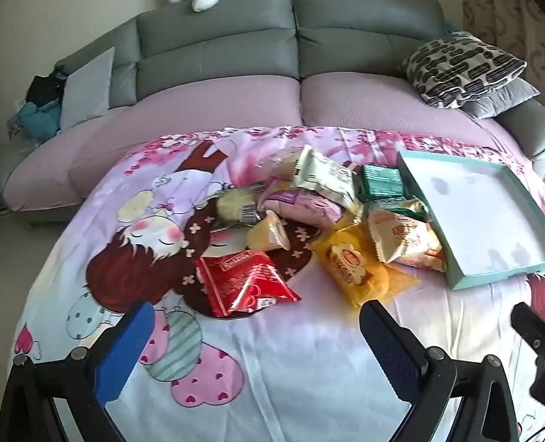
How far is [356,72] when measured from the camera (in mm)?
812

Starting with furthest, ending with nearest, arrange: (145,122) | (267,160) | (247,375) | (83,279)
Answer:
(145,122), (267,160), (83,279), (247,375)

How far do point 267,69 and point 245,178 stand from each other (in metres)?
0.787

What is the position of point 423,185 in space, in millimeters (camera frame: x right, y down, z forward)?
(233, -57, 320)

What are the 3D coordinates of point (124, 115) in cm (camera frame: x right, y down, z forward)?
(-55.3, -41.4, 73.9)

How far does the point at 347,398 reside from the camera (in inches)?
6.00

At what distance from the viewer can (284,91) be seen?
716mm

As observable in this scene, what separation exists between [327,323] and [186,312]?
136mm

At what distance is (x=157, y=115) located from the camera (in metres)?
0.653

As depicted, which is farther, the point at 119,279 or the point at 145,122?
the point at 145,122

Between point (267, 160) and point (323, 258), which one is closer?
point (323, 258)

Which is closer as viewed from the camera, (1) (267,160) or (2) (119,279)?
(2) (119,279)

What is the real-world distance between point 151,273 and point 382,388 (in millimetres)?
266

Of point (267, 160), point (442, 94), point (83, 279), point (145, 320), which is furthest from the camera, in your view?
point (442, 94)

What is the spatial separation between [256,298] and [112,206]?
0.289 meters

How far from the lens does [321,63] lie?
0.850 meters

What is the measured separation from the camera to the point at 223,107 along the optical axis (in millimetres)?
620

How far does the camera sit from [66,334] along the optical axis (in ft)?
0.595

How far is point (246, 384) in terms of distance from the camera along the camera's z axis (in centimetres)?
16.8

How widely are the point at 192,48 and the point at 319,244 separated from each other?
1101mm

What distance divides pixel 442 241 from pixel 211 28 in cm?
116.9

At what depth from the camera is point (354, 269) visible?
19.7 cm

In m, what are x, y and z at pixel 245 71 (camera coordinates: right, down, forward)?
(-0.103, -0.633, 0.882)
